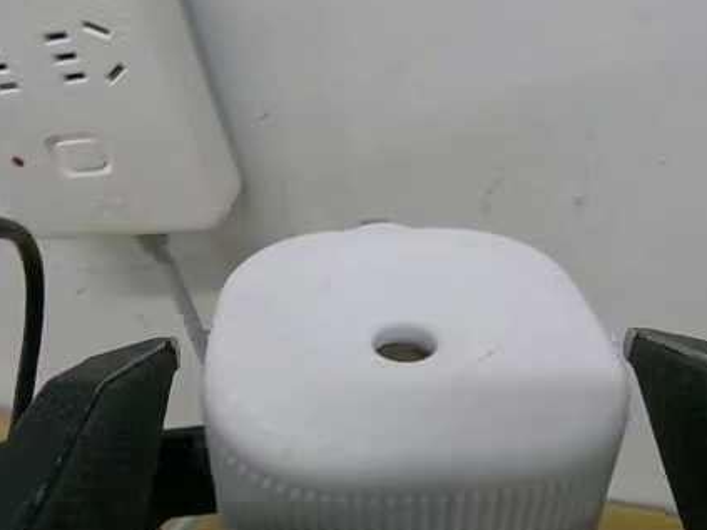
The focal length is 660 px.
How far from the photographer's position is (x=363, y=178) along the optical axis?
0.944 ft

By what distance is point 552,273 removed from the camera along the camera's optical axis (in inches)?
3.91

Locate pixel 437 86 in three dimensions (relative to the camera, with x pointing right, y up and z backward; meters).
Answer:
(0.033, 0.069, -0.257)

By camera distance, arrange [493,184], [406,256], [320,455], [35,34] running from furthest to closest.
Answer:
[493,184] > [35,34] > [406,256] > [320,455]

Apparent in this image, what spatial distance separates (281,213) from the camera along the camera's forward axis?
0.969 feet

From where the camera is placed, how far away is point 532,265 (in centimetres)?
10.0

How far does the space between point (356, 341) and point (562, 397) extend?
0.03 m

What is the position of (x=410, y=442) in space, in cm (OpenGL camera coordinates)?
(0.7, -2.1, -7.5)

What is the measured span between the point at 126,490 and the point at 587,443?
0.184 feet

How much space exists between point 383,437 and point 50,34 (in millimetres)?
183

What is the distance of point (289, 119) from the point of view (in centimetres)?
26.6

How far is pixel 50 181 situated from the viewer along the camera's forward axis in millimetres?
238

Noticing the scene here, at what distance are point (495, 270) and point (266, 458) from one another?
45mm

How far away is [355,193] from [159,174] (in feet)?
0.30

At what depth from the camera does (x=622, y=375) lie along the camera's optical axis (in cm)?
8.4

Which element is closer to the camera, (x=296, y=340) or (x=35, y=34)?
(x=296, y=340)

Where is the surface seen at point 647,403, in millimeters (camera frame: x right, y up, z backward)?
(43, -20, -93)

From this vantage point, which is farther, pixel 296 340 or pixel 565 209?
pixel 565 209

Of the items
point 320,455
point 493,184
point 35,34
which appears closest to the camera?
point 320,455

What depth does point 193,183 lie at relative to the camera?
23.8 cm

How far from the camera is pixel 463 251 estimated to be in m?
0.11

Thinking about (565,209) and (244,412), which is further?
(565,209)

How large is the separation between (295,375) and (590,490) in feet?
0.13
